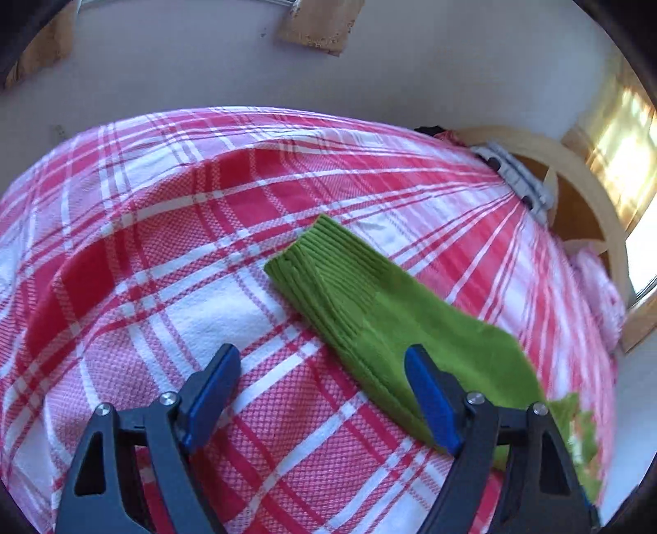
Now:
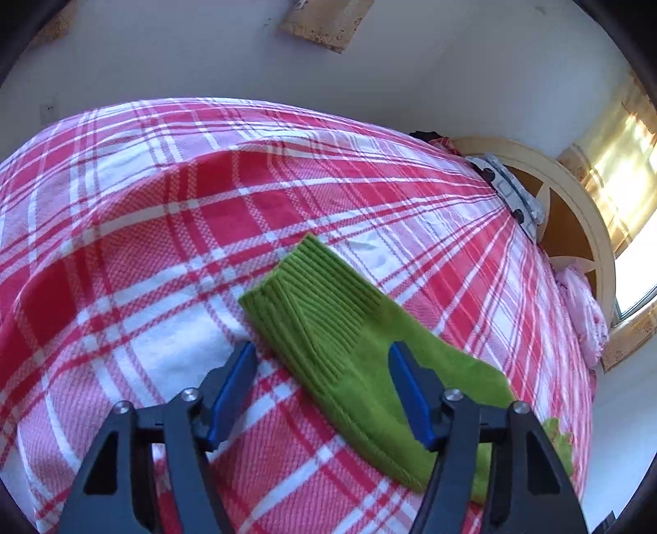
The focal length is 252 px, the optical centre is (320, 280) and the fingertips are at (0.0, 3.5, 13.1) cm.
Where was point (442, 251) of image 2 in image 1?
[449, 232]
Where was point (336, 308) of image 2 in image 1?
[353, 276]
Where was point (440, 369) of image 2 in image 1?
[454, 334]
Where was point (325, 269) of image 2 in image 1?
[340, 244]
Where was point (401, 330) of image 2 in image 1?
[414, 298]
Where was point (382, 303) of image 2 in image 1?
[394, 274]
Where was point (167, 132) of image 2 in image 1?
[186, 137]
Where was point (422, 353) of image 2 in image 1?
[435, 317]
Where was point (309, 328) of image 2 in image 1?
[329, 292]
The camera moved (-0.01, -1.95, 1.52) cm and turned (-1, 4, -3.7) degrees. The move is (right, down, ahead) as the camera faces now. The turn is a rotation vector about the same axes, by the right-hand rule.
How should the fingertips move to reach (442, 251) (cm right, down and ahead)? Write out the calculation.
Same point in image 1: (449, 232)
Lens distortion: too large to triangulate
Depth ≈ 26.1 cm
Right of the camera ≈ 13.8 cm
Down from the camera ≈ -3.3 cm
Offset = (right, down, depth) − fingertips = (13.8, -3.3, 26.1) − (0.0, 3.5, 13.1) = (13.8, -6.8, 13.0) cm
If I closed now, would that point be between the fingertips? no
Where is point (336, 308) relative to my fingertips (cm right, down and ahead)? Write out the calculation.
Same point in image 1: (353, 276)
Lens distortion: small
Without the rotation = (353, 276) rotated by (1, -4, 3.7) degrees = (336, 273)
Parallax in y = 273 − 308 = -35 px
Pixels from centre = 273 − 280 = -7 px
Depth = (focal length × move down − pixels from centre × move ahead) / parallax = (252 × (-1.95) − (-7) × 1.52) / (-35) = (-491.4 − (-10.64)) / (-35) = -480.76 / (-35) = 13.7 cm
Right of the camera = (x − centre x) × depth / focal length = (336 − 320) × 13.7 / 252 = 0.9 cm
Down from the camera = (y − centre y) × depth / focal length = (308 − 280) × 13.7 / 252 = 1.5 cm
Offset = (right, down, depth) − fingertips = (0.9, 1.5, 13.7) − (0.0, 3.5, 13.1) = (0.9, -2.0, 0.6) cm
If I closed now, would that point be between the fingertips? maybe
